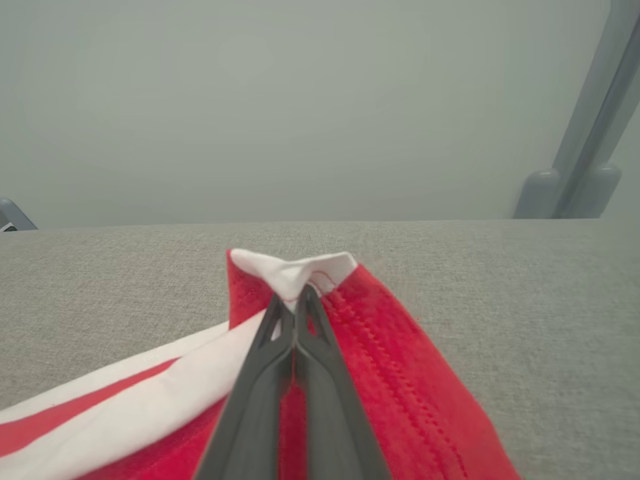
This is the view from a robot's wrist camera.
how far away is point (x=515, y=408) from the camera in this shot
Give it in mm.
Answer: It's 110 mm away.
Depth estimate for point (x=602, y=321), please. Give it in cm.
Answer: About 13.3 cm from the camera.
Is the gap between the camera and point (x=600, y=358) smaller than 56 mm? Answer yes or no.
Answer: no
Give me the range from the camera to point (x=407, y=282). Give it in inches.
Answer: It's 6.3 in away.
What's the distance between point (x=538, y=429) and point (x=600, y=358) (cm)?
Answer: About 3.9 cm apart.
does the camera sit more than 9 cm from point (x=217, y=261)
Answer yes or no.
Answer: yes
